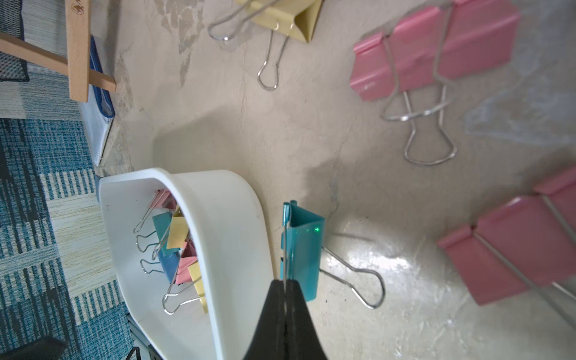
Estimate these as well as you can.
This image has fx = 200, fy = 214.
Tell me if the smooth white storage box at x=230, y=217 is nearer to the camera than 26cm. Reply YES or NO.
YES
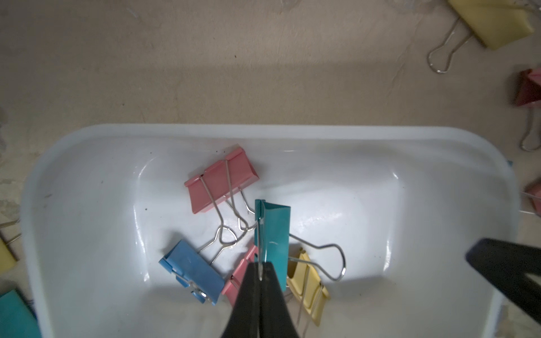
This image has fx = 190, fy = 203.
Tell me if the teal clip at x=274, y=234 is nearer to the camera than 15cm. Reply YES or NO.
YES
